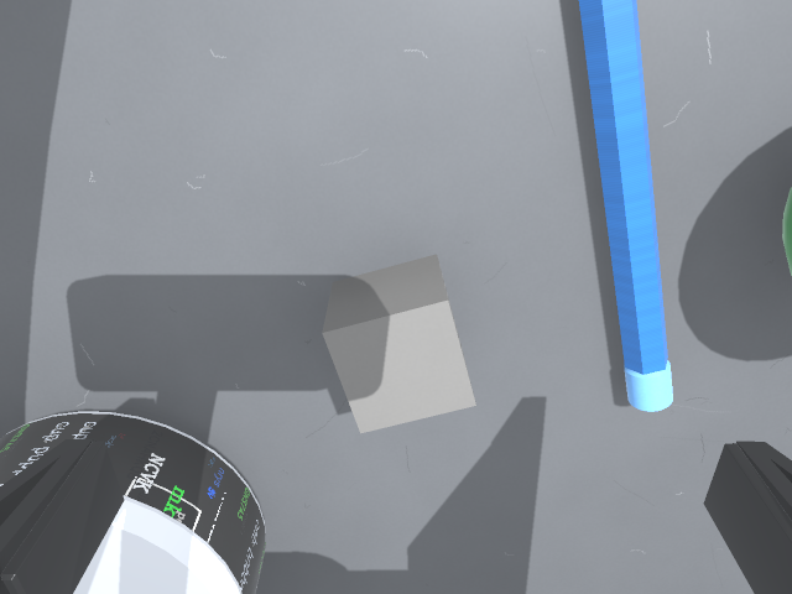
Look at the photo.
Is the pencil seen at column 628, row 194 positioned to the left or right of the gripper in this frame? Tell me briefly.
Hmm, right.

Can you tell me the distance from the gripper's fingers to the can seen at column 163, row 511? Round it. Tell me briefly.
7 cm away.

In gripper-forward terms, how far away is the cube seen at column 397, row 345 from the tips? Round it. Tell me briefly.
About 3 cm along the axis.

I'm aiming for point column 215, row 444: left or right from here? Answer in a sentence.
It's left for point column 215, row 444.

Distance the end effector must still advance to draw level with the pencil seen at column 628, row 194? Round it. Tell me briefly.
5 cm ahead.

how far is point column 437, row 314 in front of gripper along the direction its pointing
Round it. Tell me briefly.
3 cm from the fingertips.

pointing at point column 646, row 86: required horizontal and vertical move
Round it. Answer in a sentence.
Jog 5 cm right and 5 cm up.

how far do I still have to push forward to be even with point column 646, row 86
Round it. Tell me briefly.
Looks like 6 cm.

